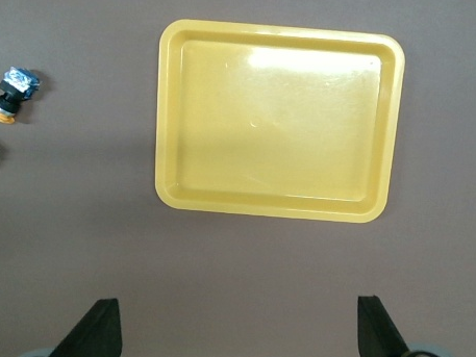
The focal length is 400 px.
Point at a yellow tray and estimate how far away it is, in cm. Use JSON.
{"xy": [279, 136], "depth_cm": 59.1}
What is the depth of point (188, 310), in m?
0.639
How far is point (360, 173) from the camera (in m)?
0.598
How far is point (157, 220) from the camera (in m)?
0.616
